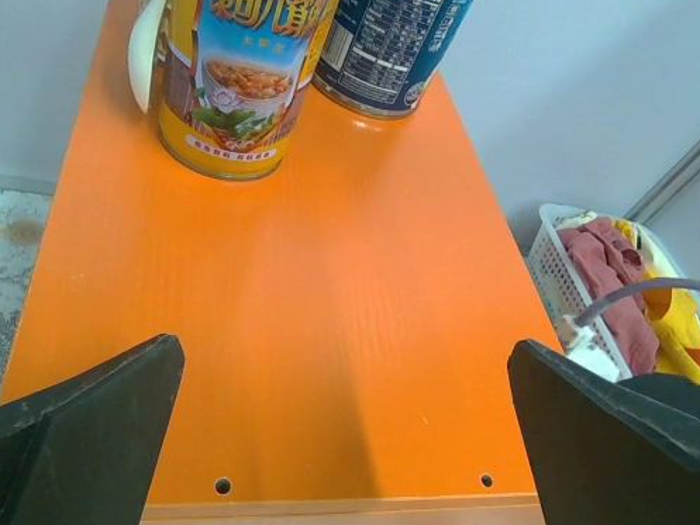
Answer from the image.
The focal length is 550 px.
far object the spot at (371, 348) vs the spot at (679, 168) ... The spot at (679, 168)
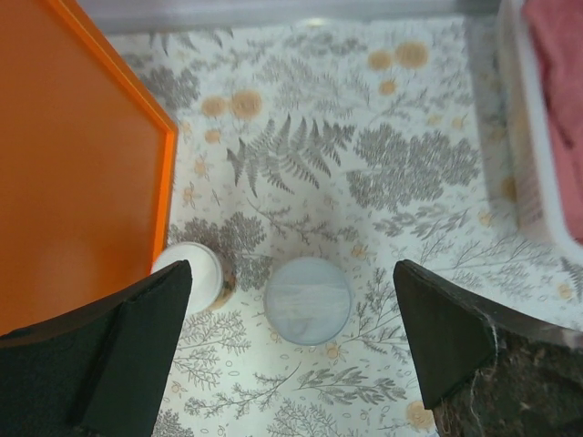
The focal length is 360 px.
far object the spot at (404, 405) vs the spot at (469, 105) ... The spot at (469, 105)
